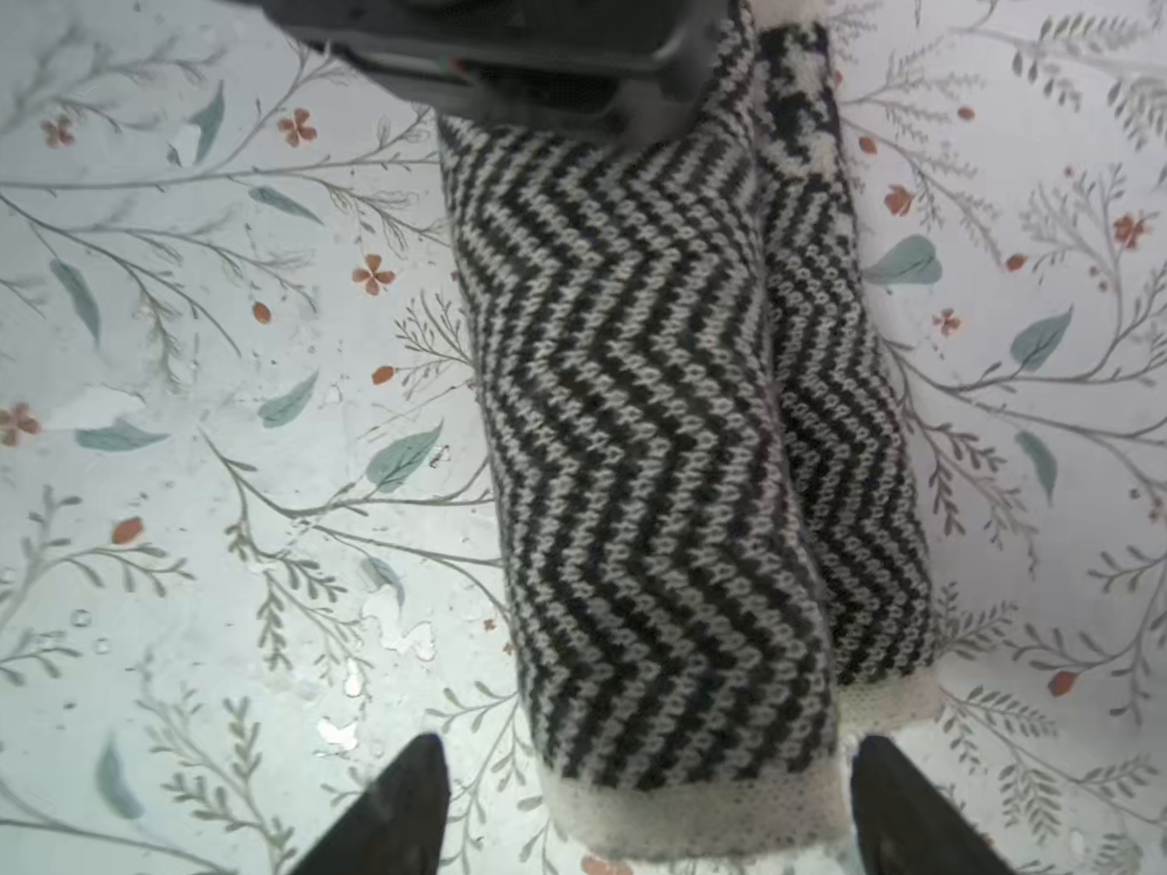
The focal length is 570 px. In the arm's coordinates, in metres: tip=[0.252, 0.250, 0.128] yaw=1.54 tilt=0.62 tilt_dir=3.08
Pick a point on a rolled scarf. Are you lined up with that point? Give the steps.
Rolled scarf: at (639, 440)
Going straight down, the gripper lands at: (652, 716)
Error right in the image ≈ -0.004 m
Error up in the image ≈ 0.057 m
Image right, in the arm's axes = (cos(yaw), sin(yaw)) = (cos(1.54), sin(1.54)) = (0.031, 1.000)
Image up, in the arm's axes = (-sin(yaw), cos(yaw)) = (-1.000, 0.031)
Move = error right × image right + error up × image up = -0.004 × (0.031, 1.000) + 0.057 × (-1.000, 0.031) = (-0.057, -0.002) m
Goal = tip + move = (0.252, 0.250) + (-0.057, -0.002) = (0.195, 0.248) m
Distance to move = √((-0.057)² + (-0.002)²) = 0.057 m
Lined up (within 0.02 m)? 0.057 ≥ 0.02, so no
